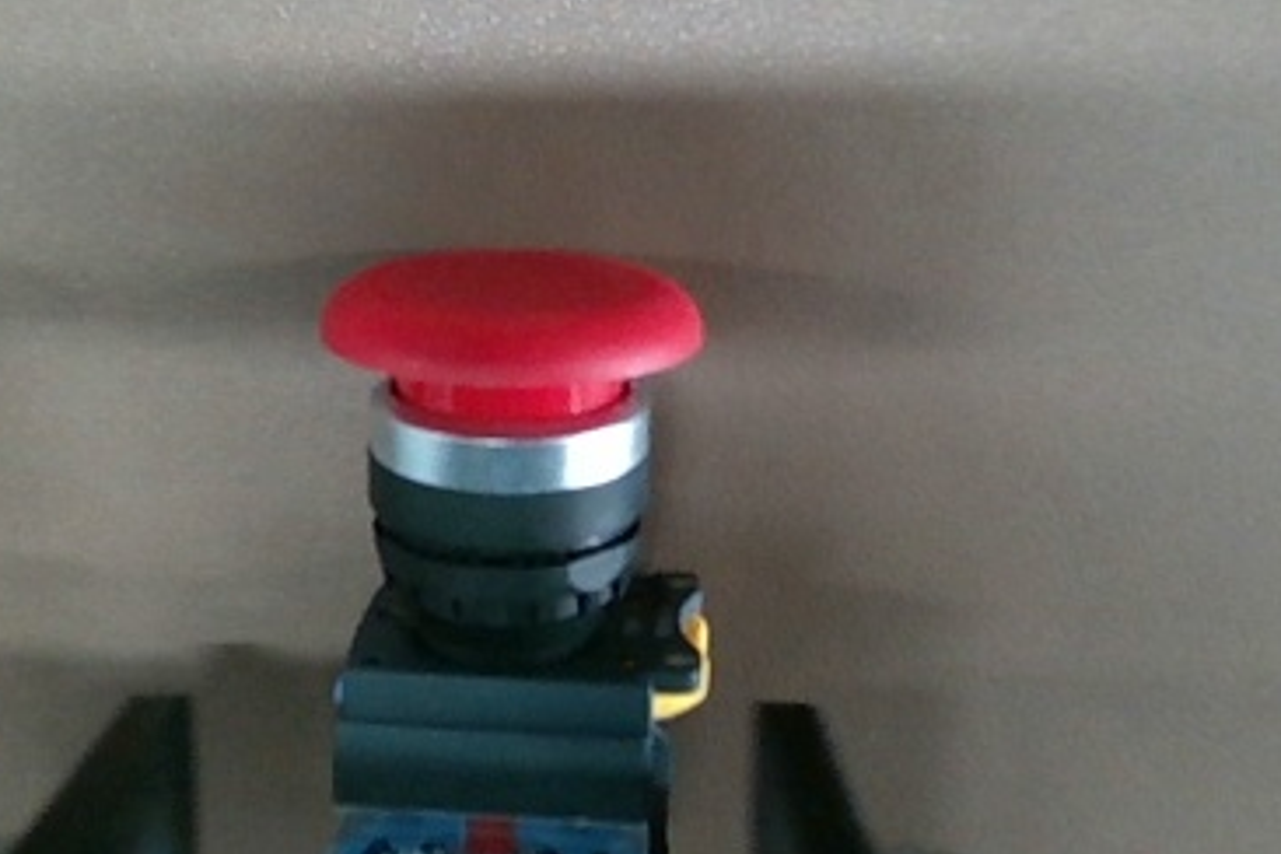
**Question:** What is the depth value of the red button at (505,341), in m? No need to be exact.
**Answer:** It's roughly 0.13 meters from the lens.

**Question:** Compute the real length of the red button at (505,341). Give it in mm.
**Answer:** I'd say 38 millimeters.

